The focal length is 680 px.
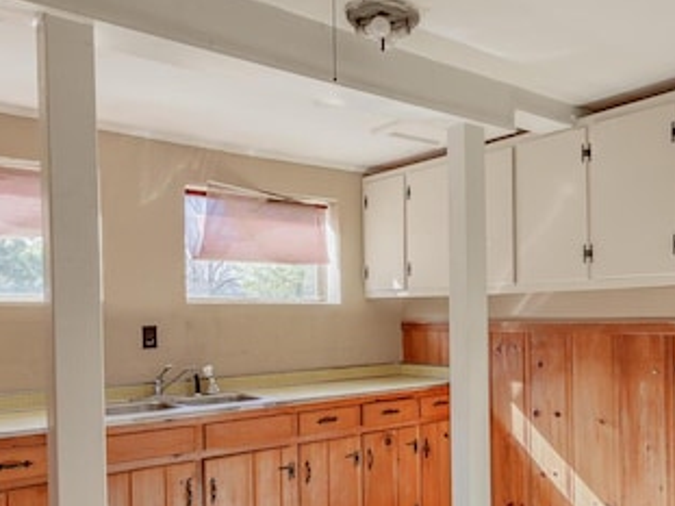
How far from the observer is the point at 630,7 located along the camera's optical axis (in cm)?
210

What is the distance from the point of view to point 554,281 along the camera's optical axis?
309 centimetres

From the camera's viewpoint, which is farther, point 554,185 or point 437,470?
point 437,470

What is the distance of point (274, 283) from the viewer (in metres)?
4.20

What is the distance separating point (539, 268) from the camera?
3.17m

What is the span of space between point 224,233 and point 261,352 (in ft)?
2.29

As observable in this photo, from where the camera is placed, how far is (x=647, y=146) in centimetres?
270

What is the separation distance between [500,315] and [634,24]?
1927 mm

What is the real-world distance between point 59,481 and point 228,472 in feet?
4.67

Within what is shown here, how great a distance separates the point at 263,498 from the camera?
3274 millimetres

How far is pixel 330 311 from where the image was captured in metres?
4.31

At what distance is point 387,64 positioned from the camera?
2.48 meters

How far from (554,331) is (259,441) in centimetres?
158

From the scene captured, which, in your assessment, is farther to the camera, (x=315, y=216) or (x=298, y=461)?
(x=315, y=216)

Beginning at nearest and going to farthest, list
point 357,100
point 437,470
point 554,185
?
point 357,100, point 554,185, point 437,470

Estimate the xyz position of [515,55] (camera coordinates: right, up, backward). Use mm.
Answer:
(664, 727, -2529)

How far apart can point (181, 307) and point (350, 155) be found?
1.30 m

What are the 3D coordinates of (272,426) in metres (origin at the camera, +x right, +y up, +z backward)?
(-0.30, -0.84, -3.33)

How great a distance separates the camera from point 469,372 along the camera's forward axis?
2.68m

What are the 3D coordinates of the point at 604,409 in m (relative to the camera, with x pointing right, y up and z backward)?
(1.31, -0.77, -3.16)

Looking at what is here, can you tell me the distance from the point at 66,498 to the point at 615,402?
238cm

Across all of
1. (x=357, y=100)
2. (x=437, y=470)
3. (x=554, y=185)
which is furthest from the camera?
(x=437, y=470)
